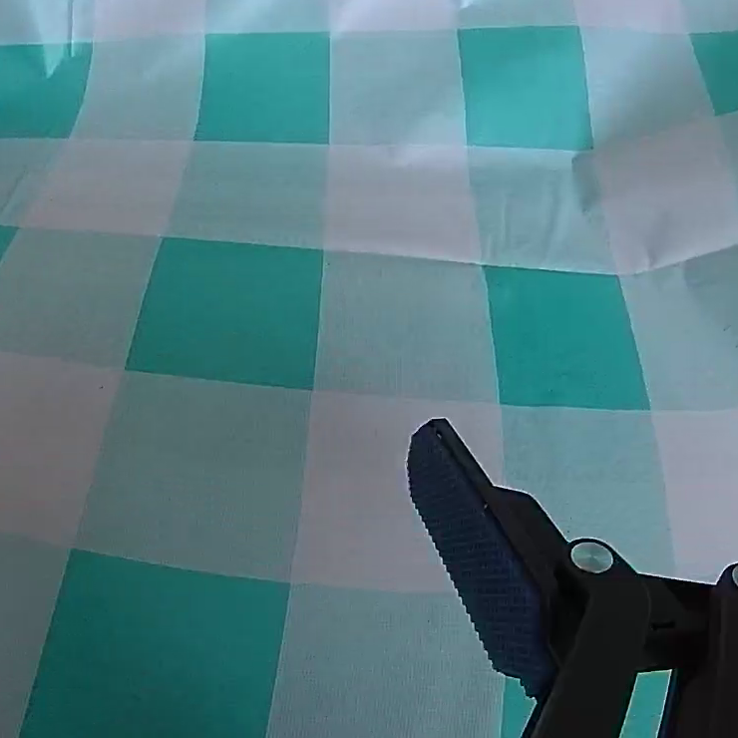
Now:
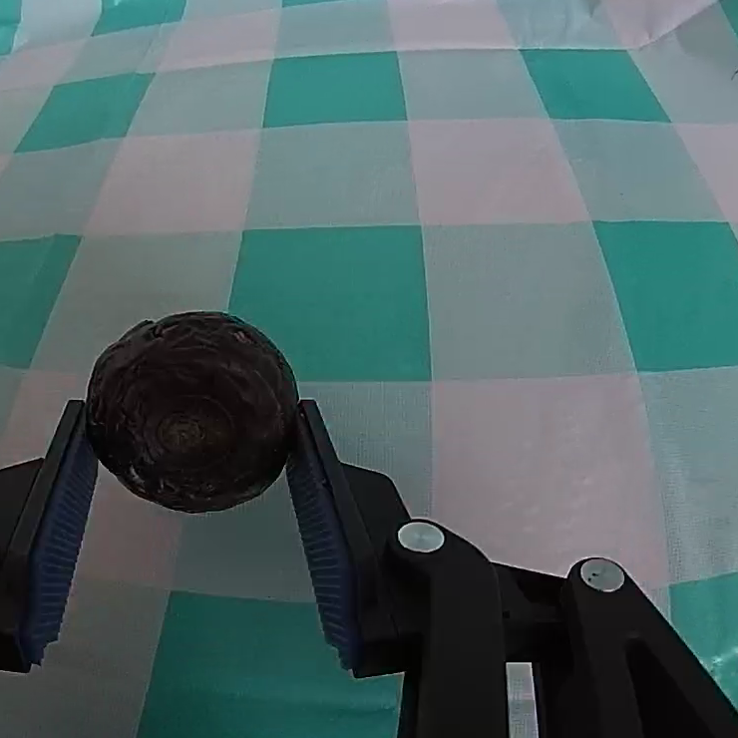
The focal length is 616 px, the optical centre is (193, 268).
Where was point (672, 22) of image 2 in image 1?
[684, 252]
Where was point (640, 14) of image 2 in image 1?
[647, 230]
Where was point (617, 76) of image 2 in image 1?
[599, 320]
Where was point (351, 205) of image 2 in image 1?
[210, 535]
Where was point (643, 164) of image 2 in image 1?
[599, 488]
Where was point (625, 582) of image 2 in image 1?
on the gripper
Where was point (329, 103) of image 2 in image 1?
[217, 339]
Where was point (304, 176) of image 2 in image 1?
[161, 469]
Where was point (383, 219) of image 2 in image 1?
[246, 565]
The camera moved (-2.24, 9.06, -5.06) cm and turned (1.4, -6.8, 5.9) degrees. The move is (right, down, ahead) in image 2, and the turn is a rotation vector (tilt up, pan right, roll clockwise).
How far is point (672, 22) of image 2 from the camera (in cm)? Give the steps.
In image 1: (684, 252)
Lens distortion: too large to triangulate
Depth ≈ 20.0 cm
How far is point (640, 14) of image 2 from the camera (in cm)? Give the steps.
In image 1: (647, 230)
Lens distortion: too large to triangulate
Depth ≈ 21.3 cm
